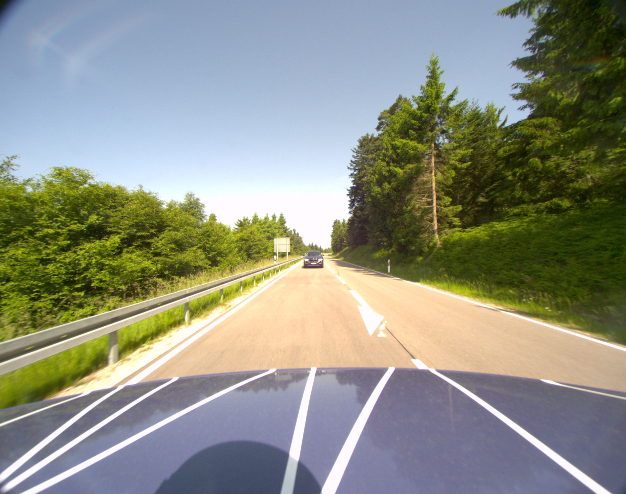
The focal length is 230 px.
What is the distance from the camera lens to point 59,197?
10.4m

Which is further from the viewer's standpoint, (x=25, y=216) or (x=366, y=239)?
(x=366, y=239)

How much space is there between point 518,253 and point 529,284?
4.27 metres

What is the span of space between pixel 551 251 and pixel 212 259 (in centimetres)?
2337

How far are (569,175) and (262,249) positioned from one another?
104 ft

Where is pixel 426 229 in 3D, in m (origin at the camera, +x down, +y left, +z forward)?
(-1.32, -8.47, 17.16)

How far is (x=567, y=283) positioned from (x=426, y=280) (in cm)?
563

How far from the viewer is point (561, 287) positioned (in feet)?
23.9

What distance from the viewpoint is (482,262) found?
1144 cm

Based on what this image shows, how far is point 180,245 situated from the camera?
14388 mm

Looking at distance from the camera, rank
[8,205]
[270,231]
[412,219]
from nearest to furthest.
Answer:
1. [8,205]
2. [412,219]
3. [270,231]

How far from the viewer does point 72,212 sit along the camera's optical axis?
1096cm

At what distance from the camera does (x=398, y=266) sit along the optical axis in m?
21.1

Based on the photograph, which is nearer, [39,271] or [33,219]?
[39,271]

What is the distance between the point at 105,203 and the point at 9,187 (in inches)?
122

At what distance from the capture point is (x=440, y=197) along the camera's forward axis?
18.3 meters

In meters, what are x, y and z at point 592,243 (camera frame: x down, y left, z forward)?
(-0.10, -10.24, 8.41)

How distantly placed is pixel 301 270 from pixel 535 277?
15.0 meters

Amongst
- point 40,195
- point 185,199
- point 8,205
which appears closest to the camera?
point 8,205

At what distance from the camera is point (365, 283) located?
493 inches

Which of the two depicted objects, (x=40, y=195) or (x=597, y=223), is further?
(x=597, y=223)

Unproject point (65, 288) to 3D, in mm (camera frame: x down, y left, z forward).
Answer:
(1899, 11119, 10366)

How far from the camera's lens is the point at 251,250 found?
34.8 m
